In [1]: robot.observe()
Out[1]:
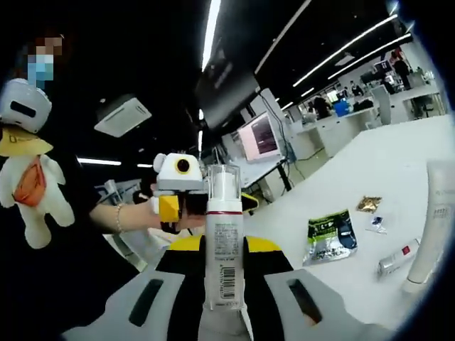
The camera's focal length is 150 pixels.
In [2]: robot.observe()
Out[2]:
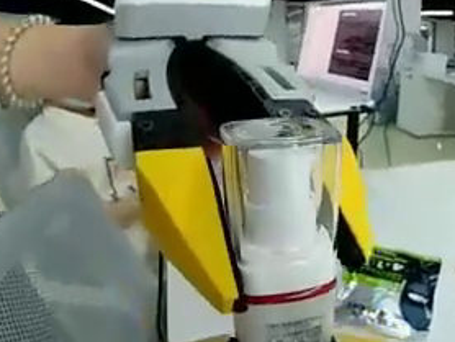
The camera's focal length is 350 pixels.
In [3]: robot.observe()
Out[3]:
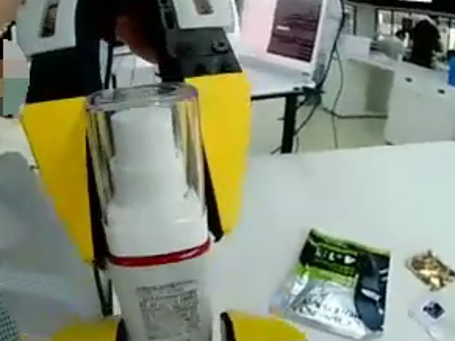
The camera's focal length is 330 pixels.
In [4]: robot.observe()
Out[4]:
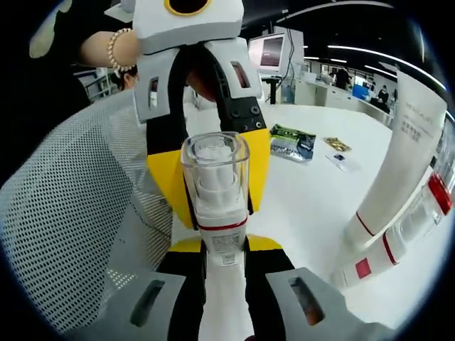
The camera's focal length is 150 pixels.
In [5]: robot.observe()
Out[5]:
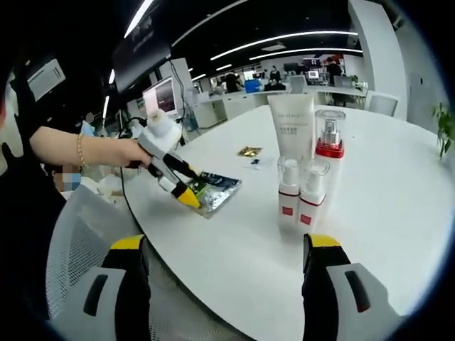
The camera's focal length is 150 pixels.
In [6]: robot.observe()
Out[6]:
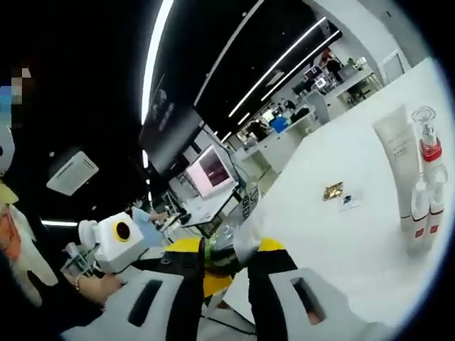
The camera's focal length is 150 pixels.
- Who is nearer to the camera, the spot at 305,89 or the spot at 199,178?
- The spot at 199,178 is in front.
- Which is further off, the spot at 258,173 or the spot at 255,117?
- The spot at 255,117, it's more distant.
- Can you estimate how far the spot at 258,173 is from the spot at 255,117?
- Best guess: 88.3 inches.
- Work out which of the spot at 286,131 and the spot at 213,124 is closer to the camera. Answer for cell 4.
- The spot at 286,131 is nearer the lens.
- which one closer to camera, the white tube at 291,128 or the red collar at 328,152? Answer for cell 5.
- Looks like the red collar.
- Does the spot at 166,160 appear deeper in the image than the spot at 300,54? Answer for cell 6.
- No
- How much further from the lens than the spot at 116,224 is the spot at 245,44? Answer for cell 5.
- The spot at 245,44 is farther by 136.5 inches.
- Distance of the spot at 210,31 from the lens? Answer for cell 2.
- It's roughly 6.3 inches from the lens.
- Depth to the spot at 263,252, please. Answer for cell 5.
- It's 7.6 inches away.
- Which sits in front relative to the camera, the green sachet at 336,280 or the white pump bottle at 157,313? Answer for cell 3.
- Going with the white pump bottle.
